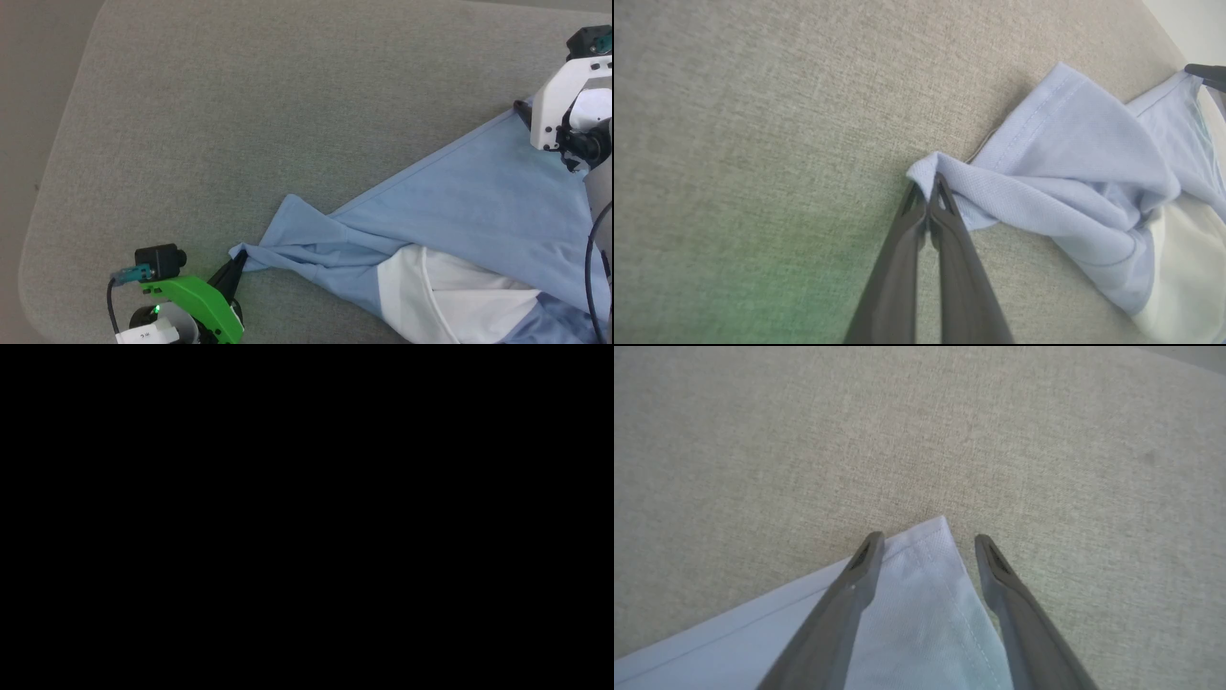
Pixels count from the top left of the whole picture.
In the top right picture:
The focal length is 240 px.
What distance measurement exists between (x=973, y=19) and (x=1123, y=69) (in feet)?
0.56

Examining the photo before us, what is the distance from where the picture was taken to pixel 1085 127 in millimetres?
122

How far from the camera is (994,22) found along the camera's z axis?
0.13 m

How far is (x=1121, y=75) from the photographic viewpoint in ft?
0.64

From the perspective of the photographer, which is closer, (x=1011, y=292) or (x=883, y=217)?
(x=883, y=217)

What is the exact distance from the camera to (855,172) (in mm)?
94

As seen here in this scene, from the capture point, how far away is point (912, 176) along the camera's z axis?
90 millimetres

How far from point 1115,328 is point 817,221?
22.9 centimetres

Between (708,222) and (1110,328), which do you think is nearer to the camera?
(708,222)

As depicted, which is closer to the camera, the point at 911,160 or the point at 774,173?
the point at 774,173

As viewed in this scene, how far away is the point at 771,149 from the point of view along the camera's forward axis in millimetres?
83

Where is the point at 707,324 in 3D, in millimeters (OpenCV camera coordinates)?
(-70, 54, 73)

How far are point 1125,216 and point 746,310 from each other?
0.584 feet

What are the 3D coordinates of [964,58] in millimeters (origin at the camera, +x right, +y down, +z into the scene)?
(24, -55, 121)

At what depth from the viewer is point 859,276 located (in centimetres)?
9.3

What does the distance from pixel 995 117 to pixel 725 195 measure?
0.405 ft

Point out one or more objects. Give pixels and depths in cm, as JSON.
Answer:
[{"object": "garment", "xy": [1068, 143], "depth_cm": 12.2}]

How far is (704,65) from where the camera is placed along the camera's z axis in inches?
3.01
